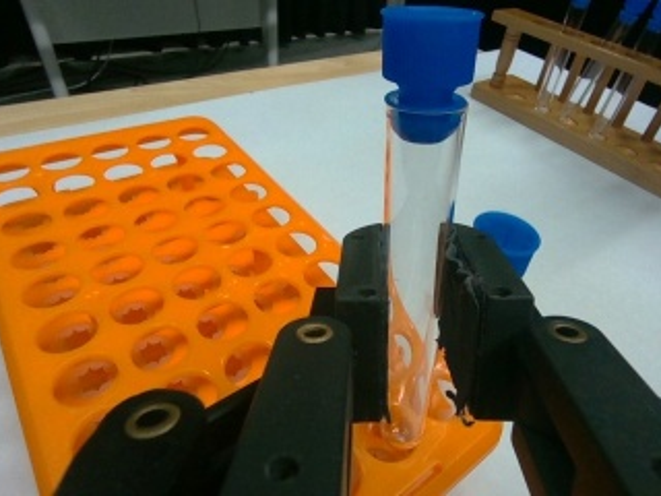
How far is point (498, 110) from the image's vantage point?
440 millimetres

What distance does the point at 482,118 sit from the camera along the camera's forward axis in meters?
0.42

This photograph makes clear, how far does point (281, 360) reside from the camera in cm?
6.7

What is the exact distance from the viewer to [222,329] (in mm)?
167

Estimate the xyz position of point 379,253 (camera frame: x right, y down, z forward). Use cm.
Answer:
(1.0, 0.1, 8.8)

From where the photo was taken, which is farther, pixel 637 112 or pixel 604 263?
pixel 637 112

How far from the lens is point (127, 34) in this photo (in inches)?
61.22

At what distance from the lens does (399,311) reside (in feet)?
0.28

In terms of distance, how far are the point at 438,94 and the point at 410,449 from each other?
110mm

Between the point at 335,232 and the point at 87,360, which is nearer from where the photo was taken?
the point at 87,360

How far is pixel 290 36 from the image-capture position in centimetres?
230.2

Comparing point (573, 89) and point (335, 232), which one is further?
point (573, 89)

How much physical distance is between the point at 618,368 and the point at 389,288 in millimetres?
40

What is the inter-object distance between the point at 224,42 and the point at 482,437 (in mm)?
2320

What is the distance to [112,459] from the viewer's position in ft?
0.18

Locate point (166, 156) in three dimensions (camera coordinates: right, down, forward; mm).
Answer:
(-88, -50, 250)

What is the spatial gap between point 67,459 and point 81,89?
76.01 inches

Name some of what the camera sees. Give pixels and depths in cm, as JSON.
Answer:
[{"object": "orange rack", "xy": [129, 280], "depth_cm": 18.2}]
